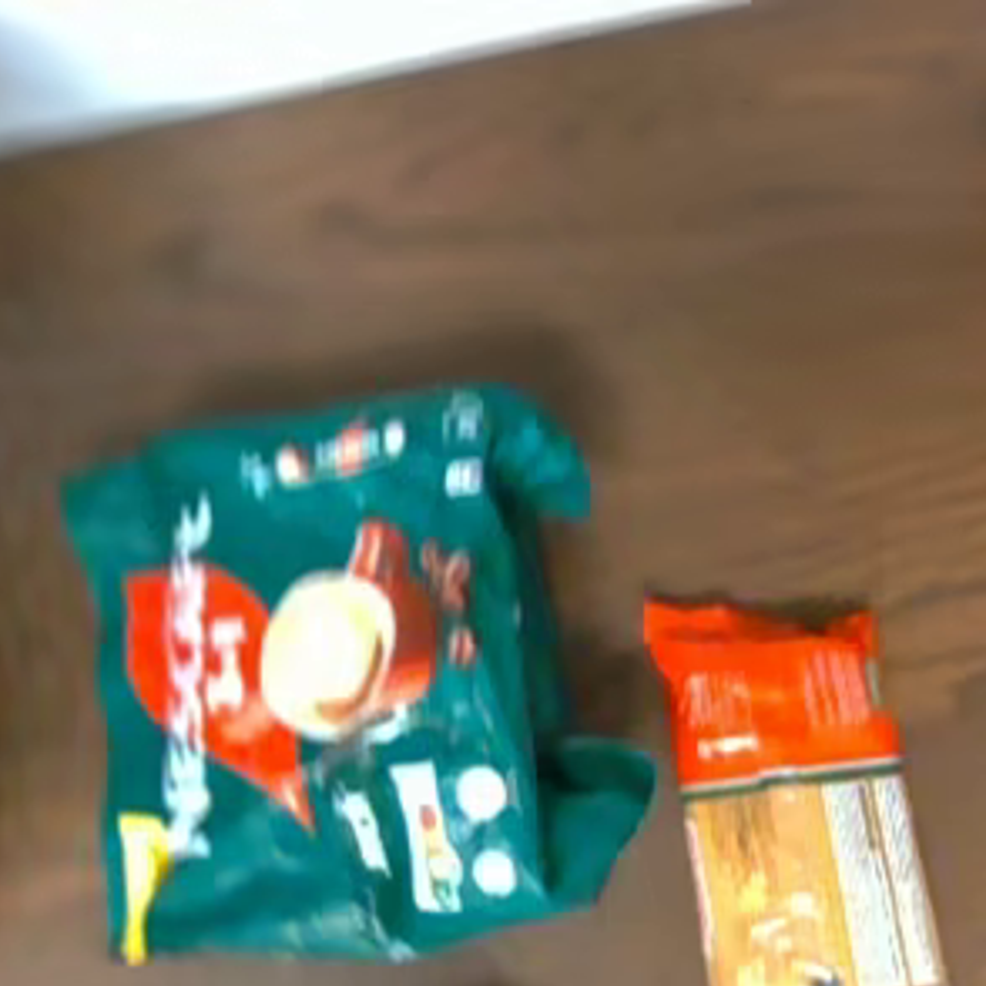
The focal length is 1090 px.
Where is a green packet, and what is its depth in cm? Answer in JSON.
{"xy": [370, 806], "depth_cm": 35.6}
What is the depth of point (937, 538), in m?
0.46
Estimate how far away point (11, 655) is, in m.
0.46
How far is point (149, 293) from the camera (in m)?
0.49
